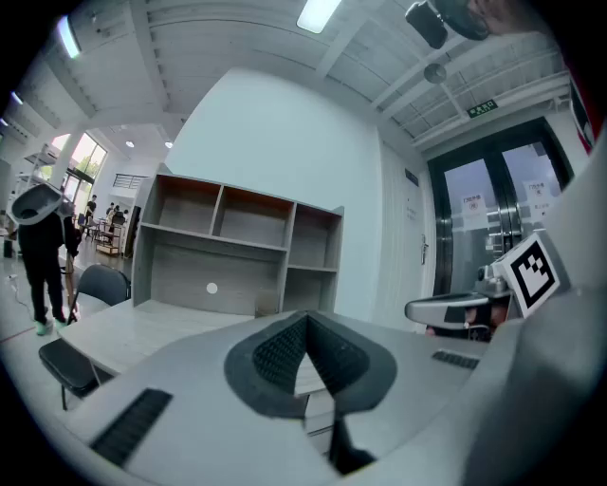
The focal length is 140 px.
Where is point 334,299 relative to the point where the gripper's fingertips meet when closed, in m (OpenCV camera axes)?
(0.135, 0.219, 0.537)

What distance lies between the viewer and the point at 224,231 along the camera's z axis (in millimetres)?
593

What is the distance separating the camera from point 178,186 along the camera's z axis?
489 mm

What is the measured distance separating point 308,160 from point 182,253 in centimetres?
82.9

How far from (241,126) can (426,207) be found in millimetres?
2025

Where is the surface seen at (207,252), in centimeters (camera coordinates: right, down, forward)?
(-43.2, 4.2, 56.2)

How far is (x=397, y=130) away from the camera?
133.7 centimetres

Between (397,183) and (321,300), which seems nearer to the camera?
(321,300)

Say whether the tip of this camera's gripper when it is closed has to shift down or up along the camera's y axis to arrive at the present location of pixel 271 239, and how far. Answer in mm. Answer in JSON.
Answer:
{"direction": "up", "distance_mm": 67}

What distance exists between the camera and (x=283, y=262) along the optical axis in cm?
58.8

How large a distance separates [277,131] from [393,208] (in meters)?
1.068

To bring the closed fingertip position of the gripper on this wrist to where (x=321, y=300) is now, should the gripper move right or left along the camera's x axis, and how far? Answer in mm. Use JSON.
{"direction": "right", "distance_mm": 86}

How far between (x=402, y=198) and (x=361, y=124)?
0.798 metres

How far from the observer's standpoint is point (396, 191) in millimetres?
1150

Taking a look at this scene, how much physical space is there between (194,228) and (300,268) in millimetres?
510

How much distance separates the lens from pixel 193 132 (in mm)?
532

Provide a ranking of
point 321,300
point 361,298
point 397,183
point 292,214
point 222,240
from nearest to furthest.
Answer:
1. point 222,240
2. point 292,214
3. point 321,300
4. point 361,298
5. point 397,183

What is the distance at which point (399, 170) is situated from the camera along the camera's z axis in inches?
47.93

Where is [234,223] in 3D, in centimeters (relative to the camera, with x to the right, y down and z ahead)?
(-32.0, -8.8, 61.3)

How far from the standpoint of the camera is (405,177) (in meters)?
1.255

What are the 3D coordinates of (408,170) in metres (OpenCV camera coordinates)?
(1.174, -0.818, 1.303)

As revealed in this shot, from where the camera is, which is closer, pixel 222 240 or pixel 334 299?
pixel 222 240

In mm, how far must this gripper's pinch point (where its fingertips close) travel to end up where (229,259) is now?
601

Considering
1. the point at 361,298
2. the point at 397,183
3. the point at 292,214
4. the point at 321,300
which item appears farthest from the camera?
the point at 397,183

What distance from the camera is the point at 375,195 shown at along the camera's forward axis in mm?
1014

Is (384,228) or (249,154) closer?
(249,154)

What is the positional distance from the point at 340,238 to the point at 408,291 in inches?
42.72
